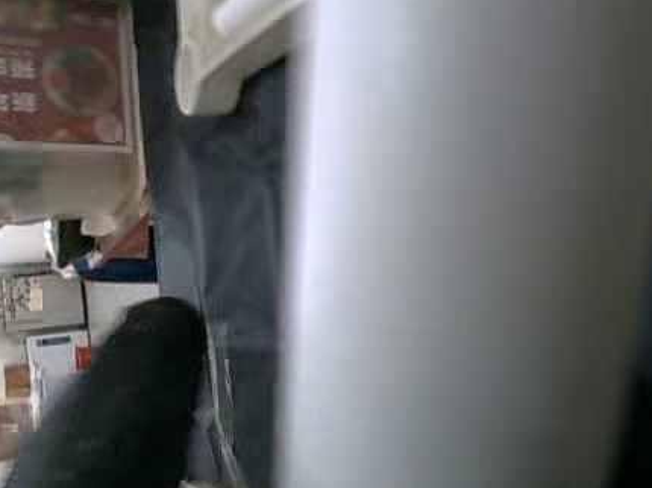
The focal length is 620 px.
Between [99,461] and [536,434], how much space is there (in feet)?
0.161

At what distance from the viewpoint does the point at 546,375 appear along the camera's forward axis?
74mm

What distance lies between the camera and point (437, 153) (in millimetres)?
79

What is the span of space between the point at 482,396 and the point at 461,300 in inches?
0.46

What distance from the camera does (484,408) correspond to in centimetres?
7.3

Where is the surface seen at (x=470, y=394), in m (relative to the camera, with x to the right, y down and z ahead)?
(0.017, 0.018, 0.074)

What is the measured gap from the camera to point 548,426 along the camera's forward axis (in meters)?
0.073

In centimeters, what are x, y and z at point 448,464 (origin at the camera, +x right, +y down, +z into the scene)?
(1.4, 2.6, 7.2)

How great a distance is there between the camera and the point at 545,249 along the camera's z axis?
0.254 ft

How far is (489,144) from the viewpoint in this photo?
0.259ft

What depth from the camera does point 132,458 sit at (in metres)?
0.062

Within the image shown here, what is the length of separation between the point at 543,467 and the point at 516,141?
3.9 cm

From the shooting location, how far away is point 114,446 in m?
0.062

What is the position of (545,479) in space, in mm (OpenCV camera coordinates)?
(25, 27, 71)

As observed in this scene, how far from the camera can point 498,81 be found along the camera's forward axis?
0.262ft
